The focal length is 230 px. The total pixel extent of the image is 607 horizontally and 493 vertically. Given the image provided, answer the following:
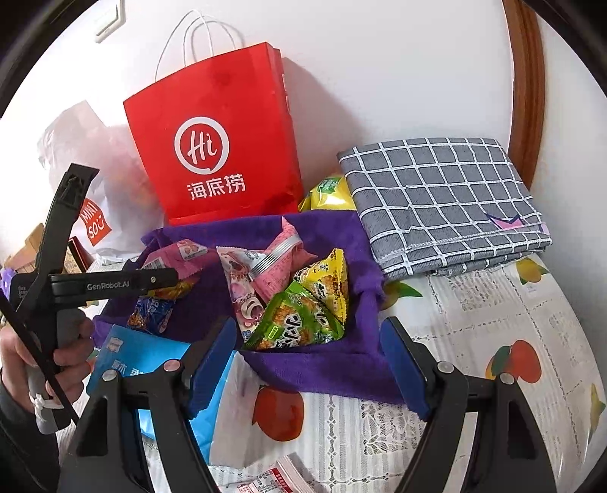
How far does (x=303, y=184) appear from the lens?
0.406 metres

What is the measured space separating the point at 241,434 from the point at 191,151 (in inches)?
12.77

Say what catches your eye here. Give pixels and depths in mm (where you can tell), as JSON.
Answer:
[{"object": "red paper bag", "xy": [220, 152], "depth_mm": 266}, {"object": "small white-red packet", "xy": [273, 478]}, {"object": "green packet", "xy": [300, 322], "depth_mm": 176}, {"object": "folded grey checked cloth", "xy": [444, 197], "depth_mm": 288}, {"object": "blue packet", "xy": [140, 357], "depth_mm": 141}]

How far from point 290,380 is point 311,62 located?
414 mm

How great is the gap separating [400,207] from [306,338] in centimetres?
20.0

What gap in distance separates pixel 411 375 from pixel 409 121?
1.306 ft

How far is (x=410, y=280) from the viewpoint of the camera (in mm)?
242

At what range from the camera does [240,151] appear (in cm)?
26.7

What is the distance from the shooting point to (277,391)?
173mm

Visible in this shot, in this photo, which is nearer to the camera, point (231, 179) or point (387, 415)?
point (387, 415)

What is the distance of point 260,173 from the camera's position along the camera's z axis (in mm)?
289

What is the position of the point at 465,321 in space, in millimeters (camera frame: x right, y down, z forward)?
(160, 65, 194)

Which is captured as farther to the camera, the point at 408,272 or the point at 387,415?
the point at 408,272

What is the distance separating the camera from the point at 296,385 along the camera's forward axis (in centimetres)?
16.8

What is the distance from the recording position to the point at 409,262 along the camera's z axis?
0.229 m

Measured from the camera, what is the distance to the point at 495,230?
0.243 m

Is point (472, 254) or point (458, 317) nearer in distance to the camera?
point (458, 317)

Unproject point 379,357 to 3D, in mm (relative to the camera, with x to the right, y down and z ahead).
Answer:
(51, 72, 152)
